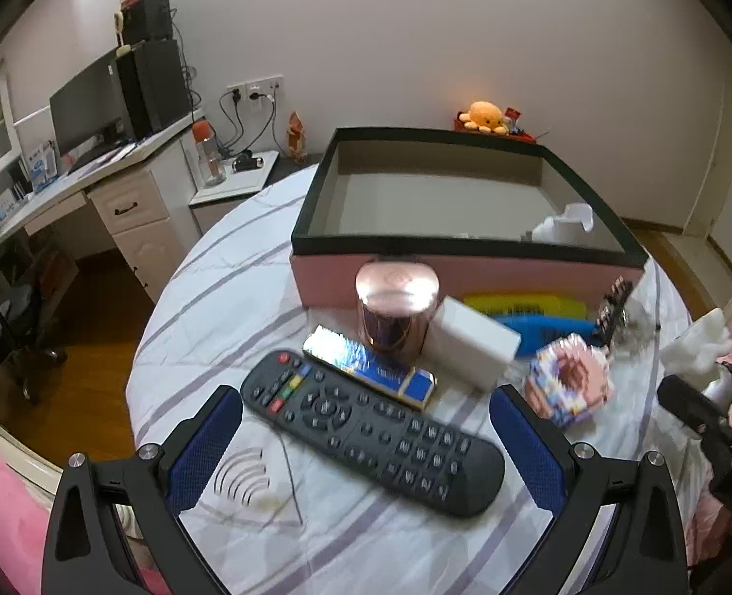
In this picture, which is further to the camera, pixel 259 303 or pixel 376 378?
pixel 259 303

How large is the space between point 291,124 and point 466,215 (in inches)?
40.34

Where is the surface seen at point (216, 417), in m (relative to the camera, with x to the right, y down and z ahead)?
(-0.050, 0.040, 0.085)

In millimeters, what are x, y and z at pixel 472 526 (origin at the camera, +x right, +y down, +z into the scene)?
(52, 111, 106)

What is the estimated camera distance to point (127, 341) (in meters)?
1.023

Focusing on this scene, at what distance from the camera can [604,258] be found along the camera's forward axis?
0.164 metres

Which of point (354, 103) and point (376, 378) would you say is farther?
point (354, 103)

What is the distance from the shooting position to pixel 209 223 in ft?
3.235

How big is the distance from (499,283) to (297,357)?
13.8 centimetres

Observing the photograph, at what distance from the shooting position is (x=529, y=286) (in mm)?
185

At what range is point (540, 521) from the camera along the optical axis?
0.333 ft

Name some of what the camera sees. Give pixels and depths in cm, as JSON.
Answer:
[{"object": "large open box", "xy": [468, 283], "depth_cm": 18.6}, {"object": "striped white cloth", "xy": [215, 283], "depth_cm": 22.4}, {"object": "black remote control", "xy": [371, 431], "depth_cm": 13.6}, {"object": "orange plush toy", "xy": [487, 115], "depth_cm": 93.2}, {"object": "white block", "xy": [473, 344], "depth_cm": 14.7}, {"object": "shiny copper-coloured canister", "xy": [395, 312], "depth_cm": 14.6}]

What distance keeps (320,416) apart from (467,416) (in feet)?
0.264

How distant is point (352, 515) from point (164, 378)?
0.148m

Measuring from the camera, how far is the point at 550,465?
2.42 inches

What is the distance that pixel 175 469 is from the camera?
2.29 inches

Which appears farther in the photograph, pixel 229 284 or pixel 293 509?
pixel 229 284

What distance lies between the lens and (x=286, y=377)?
0.159 metres
